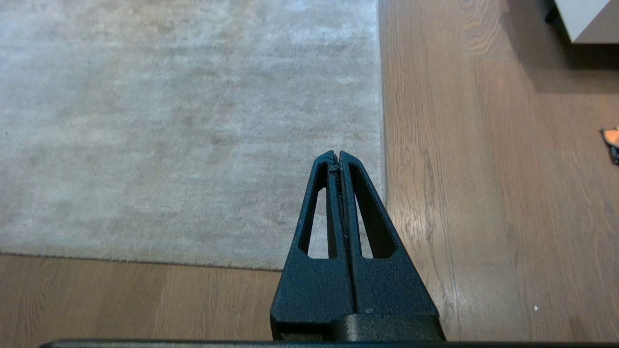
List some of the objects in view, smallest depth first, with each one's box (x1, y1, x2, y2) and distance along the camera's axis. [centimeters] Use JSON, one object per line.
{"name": "orange and black object", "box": [601, 127, 619, 165], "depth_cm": 79.9}
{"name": "gray rug", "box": [0, 0, 384, 269], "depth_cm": 87.5}

